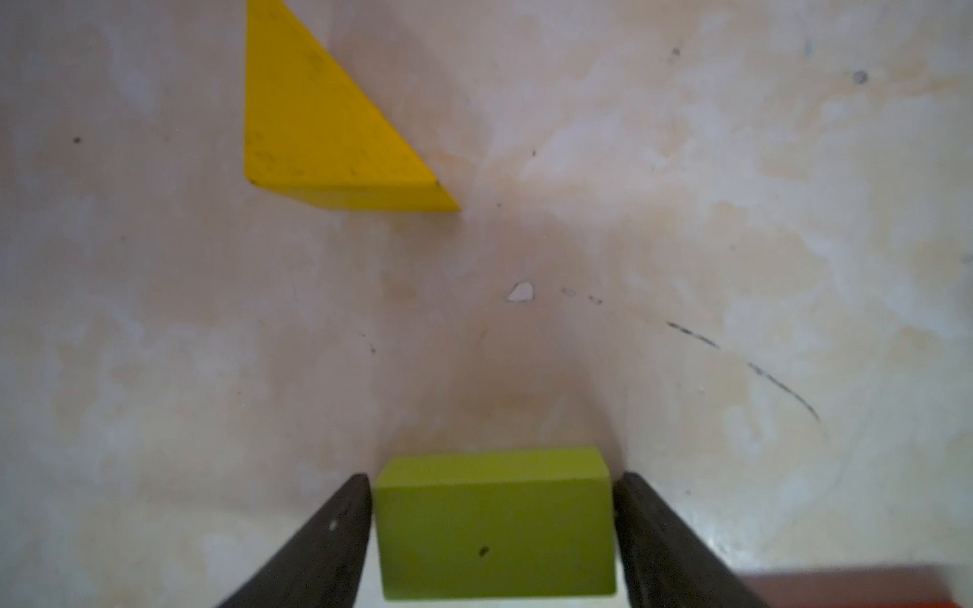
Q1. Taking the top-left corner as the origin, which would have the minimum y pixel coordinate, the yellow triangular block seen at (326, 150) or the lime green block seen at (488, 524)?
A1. The yellow triangular block

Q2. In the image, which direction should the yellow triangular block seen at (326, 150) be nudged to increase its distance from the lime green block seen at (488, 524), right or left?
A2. Left

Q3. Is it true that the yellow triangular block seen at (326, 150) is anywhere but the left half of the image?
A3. No

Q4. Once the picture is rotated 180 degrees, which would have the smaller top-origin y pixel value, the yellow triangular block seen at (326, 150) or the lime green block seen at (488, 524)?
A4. The lime green block

